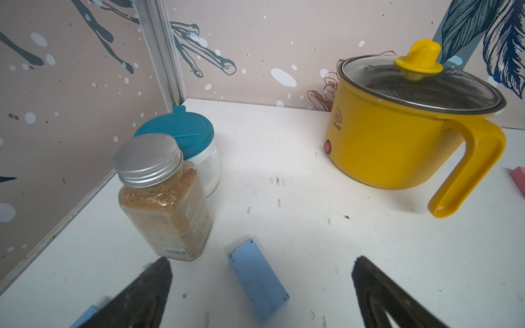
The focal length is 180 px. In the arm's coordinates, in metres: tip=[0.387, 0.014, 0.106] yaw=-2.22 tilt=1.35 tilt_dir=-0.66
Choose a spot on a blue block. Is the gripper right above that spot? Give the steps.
Blue block: at (267, 294)
Spot straight below the gripper: (258, 311)
Error right in the image ~ 0.007 m
Error up in the image ~ 0.010 m
Image right, in the arm's axes = (cos(yaw), sin(yaw)) = (cos(-2.22), sin(-2.22)) = (-0.605, -0.797)
Image up, in the arm's axes = (-sin(yaw), cos(yaw)) = (0.797, -0.605)
Move = error right * image right + error up * image up = 0.007 * (-0.605, -0.797) + 0.010 * (0.797, -0.605) = (0.004, -0.012) m
New position = tip + move = (0.387, 0.014) + (0.004, -0.012) = (0.391, 0.002) m
Distance to move = sqrt(0.004**2 + (-0.012)**2) = 0.013 m
Lined up (within 0.02 m)? 0.013 < 0.02, so yes
